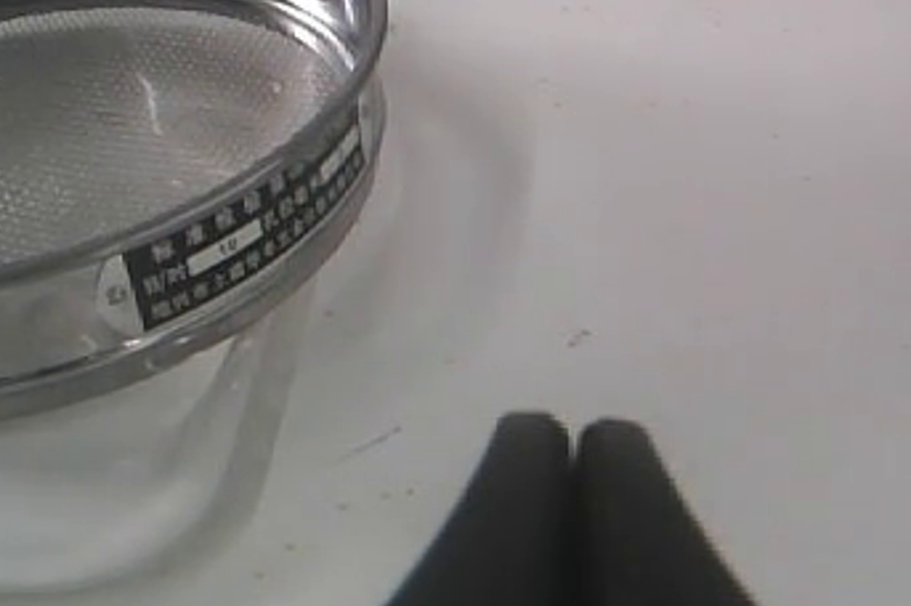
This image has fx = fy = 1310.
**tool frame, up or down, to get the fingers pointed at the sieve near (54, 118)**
Down.

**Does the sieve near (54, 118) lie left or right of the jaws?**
Left.

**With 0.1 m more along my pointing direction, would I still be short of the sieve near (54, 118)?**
Yes.

